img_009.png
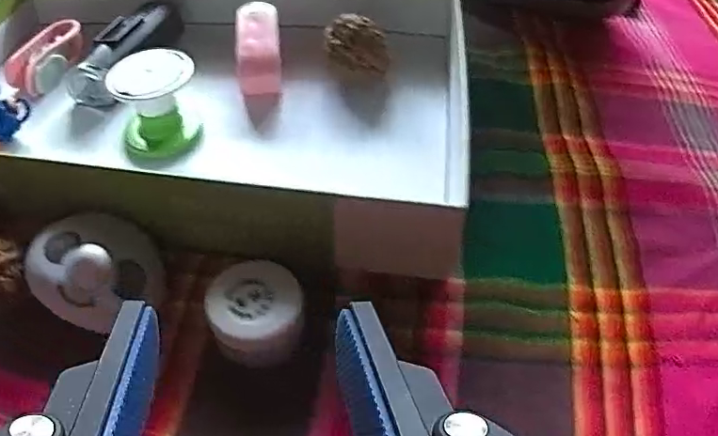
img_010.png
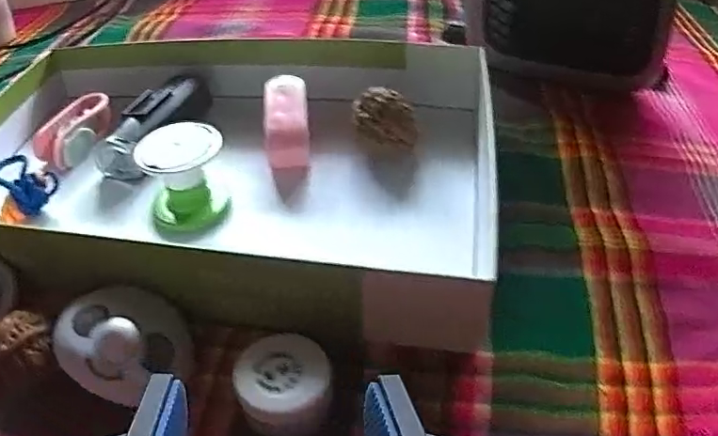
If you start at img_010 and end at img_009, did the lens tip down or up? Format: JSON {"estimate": "down"}
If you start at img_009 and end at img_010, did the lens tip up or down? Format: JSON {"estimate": "up"}
